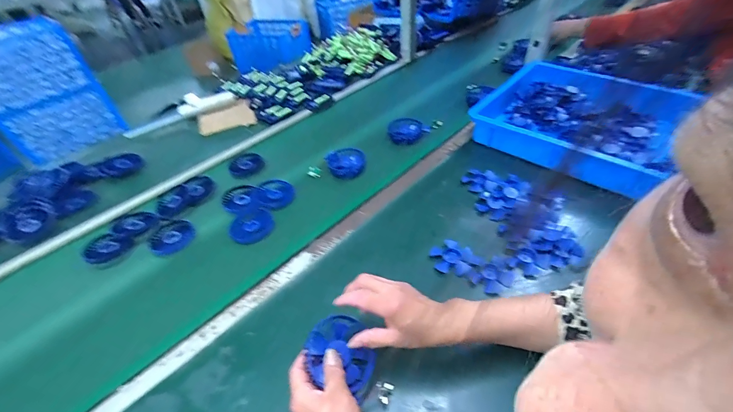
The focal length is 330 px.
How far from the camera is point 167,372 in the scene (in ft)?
1.556

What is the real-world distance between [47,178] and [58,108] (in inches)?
74.23

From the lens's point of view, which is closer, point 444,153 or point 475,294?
point 475,294

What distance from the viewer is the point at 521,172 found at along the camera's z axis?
27.80 inches

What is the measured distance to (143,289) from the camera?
1.977 ft

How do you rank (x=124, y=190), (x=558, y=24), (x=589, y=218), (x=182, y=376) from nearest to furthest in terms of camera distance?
(x=182, y=376) < (x=589, y=218) < (x=124, y=190) < (x=558, y=24)

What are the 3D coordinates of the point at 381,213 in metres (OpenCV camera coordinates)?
(0.030, 0.015, 0.651)

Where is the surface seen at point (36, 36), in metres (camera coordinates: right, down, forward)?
(-1.935, -0.994, 1.939)

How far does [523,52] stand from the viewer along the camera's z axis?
1118 millimetres

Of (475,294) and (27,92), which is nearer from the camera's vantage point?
(475,294)

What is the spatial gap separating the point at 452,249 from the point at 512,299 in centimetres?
16.2

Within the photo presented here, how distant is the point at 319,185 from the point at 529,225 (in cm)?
43.8

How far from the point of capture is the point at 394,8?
1.434 meters

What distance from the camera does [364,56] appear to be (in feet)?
3.848

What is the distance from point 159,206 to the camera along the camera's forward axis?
721 mm

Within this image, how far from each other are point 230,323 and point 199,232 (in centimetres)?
23.4

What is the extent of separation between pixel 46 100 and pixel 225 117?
1.941m

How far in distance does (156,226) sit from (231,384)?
15.96 inches

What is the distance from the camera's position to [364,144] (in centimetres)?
81.3

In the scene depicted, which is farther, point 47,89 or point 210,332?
point 47,89

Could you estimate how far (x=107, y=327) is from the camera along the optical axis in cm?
55.9

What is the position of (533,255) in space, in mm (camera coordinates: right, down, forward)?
(283, 83, 560)

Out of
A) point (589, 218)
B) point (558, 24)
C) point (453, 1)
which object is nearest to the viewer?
point (589, 218)
